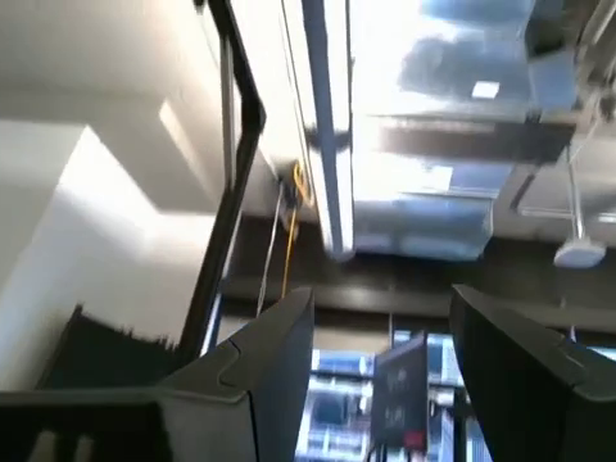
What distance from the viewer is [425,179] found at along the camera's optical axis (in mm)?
2647

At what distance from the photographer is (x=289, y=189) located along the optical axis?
12.190 ft

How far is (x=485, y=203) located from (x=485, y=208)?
8.2cm

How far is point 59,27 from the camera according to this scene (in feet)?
8.460

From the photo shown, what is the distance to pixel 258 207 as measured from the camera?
411.4 centimetres

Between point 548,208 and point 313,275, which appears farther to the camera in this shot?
point 313,275

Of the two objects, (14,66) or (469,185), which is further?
(14,66)

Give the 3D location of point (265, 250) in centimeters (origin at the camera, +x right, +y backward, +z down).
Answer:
(-41.9, -424.2, 20.0)

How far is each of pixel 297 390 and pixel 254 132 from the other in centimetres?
96.6

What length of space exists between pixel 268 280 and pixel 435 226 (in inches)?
67.54

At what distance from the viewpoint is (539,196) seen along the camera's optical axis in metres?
3.102

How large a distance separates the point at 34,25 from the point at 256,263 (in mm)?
2490

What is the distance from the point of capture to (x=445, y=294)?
12.579ft

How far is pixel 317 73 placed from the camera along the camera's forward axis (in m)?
1.463

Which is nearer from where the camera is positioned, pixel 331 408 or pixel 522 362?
pixel 522 362

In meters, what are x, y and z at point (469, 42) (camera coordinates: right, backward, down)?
(0.672, -1.657, -0.784)

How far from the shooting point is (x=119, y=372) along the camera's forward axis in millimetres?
3291

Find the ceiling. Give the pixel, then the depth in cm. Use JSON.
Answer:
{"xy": [424, 225], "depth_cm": 328.1}
